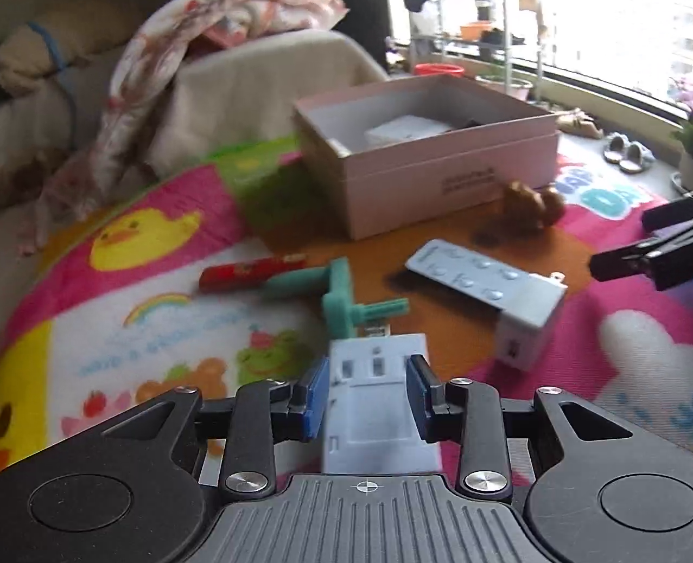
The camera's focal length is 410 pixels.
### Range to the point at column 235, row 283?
27.7 cm

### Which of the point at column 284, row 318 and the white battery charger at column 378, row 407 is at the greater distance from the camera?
The point at column 284, row 318

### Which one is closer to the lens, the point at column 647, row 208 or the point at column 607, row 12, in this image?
The point at column 647, row 208

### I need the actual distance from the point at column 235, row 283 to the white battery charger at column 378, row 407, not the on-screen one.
14.9 cm

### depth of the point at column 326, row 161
31.4 cm

